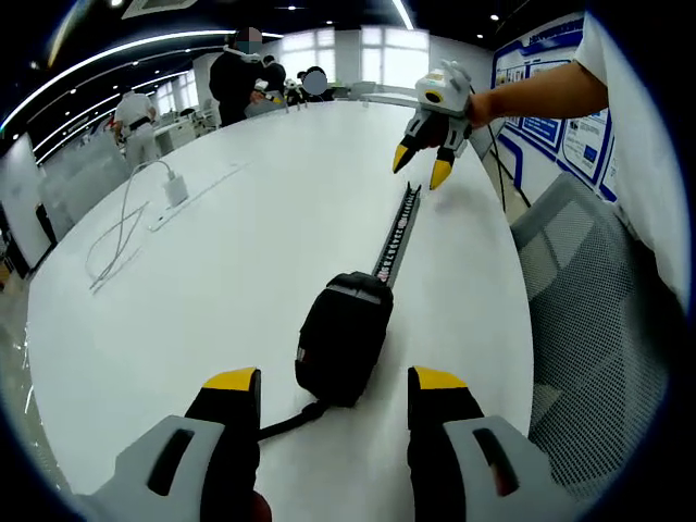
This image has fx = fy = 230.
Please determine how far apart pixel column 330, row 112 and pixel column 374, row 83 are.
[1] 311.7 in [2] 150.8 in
2

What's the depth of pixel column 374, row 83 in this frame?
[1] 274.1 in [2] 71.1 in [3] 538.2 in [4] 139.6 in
4

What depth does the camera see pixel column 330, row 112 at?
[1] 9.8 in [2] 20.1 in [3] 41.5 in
3

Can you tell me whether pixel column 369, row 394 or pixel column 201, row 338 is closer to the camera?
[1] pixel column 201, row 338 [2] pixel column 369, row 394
2

